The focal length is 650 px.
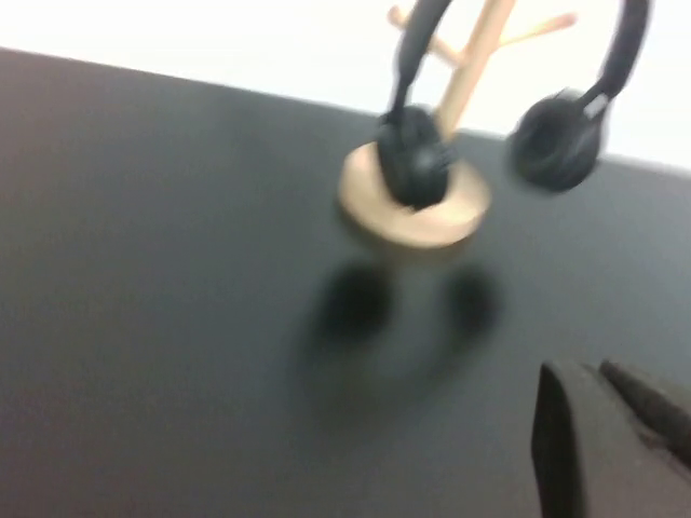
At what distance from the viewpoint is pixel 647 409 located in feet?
0.303

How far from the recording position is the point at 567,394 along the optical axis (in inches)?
3.87

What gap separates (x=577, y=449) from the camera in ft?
0.278

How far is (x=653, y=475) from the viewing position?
0.074 metres

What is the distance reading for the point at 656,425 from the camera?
88mm

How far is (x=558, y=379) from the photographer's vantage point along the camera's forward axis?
105mm
